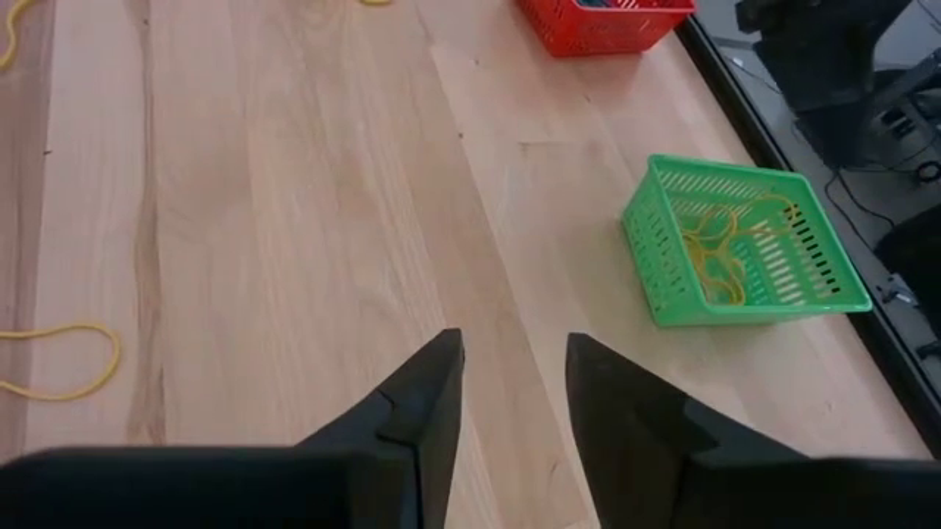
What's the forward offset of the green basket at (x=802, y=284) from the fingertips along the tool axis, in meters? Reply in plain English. The axial distance from the jaws to the green basket at (x=802, y=284) is 0.233 meters.
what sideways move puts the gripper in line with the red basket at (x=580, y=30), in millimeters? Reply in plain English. The left-right offset of the red basket at (x=580, y=30) with respect to the end effector is 78 millimeters to the right.
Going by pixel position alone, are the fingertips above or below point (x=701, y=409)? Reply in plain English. The fingertips appear above point (x=701, y=409) in the camera image.
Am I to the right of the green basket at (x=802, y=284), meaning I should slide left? no
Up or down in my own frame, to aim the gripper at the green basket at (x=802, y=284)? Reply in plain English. To aim directly at the green basket at (x=802, y=284), the end effector must shift, in its own frame, down.
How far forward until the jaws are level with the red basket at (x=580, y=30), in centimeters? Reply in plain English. Looking down the gripper's axis, the fingertips are behind the red basket at (x=580, y=30) by 34.8 centimeters.
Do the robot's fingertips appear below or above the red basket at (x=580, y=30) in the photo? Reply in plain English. In the photo, the robot's fingertips are below the red basket at (x=580, y=30).
